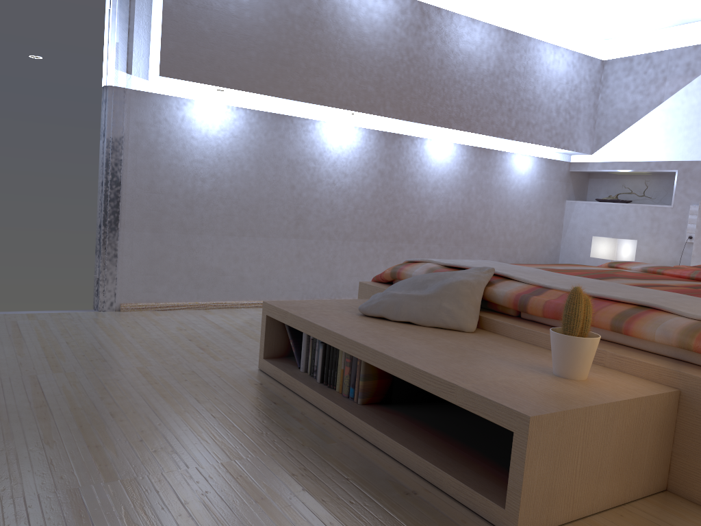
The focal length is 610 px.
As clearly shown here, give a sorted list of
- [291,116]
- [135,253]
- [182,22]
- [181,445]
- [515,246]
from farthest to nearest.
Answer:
[515,246]
[291,116]
[135,253]
[182,22]
[181,445]

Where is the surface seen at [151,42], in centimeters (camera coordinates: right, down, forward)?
(-115, -128, 352)

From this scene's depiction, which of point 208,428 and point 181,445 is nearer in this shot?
point 181,445

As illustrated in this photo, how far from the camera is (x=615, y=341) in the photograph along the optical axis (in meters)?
2.09

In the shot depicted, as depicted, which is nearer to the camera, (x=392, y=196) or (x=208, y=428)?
(x=208, y=428)

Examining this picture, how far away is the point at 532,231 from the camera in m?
5.52

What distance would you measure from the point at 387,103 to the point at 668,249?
259cm

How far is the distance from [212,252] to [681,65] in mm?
3931

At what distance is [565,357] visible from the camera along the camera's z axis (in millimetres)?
1768

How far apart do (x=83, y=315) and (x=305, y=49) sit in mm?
2095

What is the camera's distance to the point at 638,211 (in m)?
5.11

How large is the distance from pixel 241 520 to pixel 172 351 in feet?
5.08

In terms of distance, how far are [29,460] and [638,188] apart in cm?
525

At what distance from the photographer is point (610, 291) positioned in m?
2.34

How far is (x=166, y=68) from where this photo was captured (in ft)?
11.1

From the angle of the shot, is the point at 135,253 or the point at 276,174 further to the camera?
the point at 276,174

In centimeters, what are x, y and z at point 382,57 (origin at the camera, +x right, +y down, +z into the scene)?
(22, -141, 415)

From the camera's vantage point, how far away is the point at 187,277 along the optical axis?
385 centimetres

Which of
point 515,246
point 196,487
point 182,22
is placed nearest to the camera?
point 196,487

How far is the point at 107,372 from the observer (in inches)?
96.7

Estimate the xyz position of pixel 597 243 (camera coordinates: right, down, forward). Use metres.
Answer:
(1.96, -0.15, 4.81)

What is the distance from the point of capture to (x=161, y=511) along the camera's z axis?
1441mm

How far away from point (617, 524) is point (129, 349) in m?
2.15
